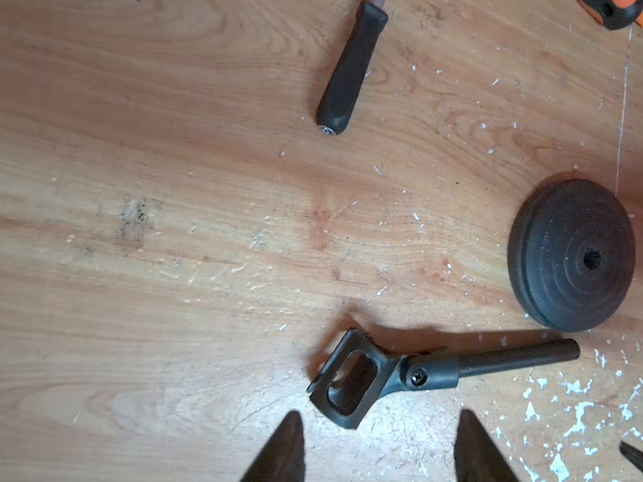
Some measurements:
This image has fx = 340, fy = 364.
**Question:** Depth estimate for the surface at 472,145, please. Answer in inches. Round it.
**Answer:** about 9 inches

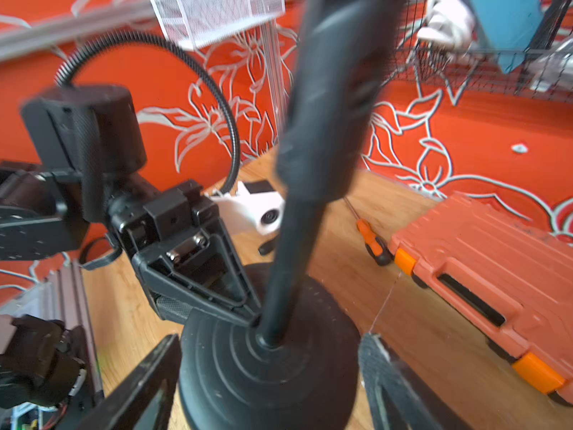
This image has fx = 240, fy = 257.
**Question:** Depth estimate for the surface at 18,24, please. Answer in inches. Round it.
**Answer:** about 15 inches

